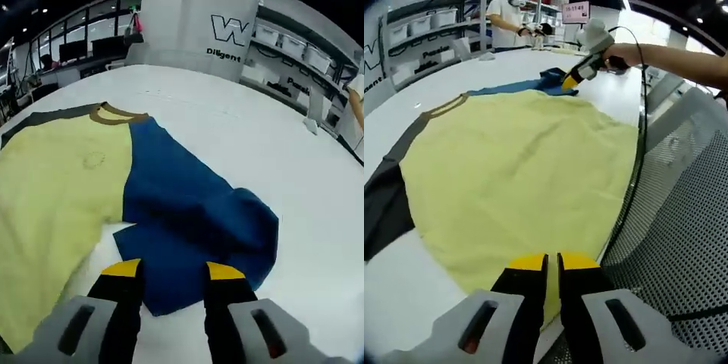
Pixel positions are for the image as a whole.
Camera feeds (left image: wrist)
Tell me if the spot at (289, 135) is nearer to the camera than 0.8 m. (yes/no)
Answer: Yes
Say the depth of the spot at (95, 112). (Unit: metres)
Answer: The spot at (95, 112) sits about 0.284 m away.
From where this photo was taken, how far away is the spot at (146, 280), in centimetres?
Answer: The depth is 11.2 cm.
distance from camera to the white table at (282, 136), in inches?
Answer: Roughly 13.9 in.
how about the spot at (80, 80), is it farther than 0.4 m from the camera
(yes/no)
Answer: Yes
